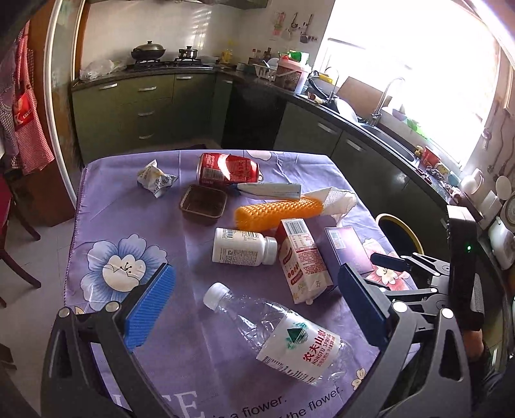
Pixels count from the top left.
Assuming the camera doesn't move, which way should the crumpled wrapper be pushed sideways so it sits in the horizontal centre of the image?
Right
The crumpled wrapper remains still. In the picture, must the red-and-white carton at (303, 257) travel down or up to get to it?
Up
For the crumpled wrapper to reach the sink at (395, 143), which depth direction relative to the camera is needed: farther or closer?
Farther
